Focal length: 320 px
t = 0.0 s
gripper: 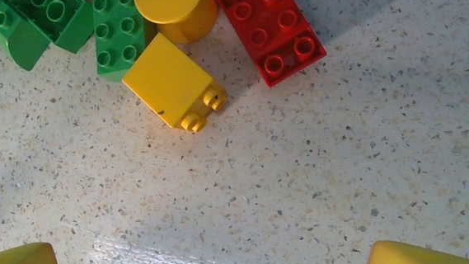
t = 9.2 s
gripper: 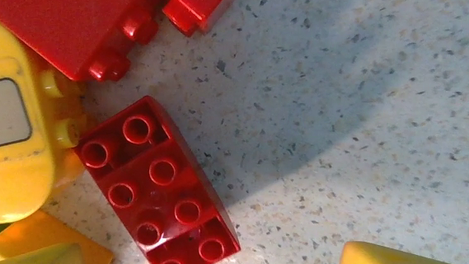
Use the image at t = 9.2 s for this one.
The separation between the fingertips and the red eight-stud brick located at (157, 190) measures 3.0 cm.
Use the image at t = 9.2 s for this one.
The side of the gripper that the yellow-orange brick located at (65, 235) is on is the left.
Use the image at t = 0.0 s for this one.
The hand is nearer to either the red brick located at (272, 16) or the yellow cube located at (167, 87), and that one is the yellow cube.
